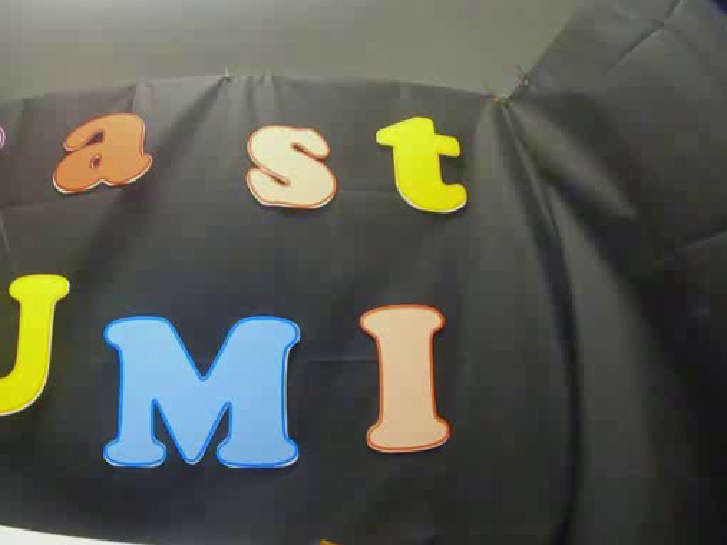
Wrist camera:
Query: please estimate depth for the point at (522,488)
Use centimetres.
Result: 73.0
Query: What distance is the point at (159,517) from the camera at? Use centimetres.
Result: 61.7
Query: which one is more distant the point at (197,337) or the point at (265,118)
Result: point at (265,118)
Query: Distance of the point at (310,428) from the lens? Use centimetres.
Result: 73.1
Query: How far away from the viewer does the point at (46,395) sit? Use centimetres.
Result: 64.8
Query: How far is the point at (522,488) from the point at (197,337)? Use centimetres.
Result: 65.7
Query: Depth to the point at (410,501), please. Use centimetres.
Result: 72.1
